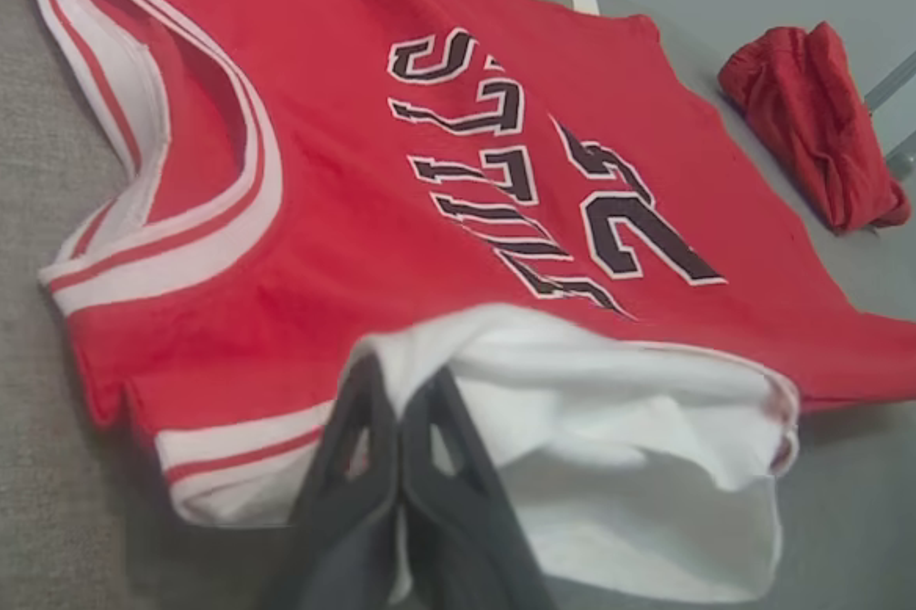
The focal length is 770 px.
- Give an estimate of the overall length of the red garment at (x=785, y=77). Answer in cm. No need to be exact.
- 15 cm
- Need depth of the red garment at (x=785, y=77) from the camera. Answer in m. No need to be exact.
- 0.52 m
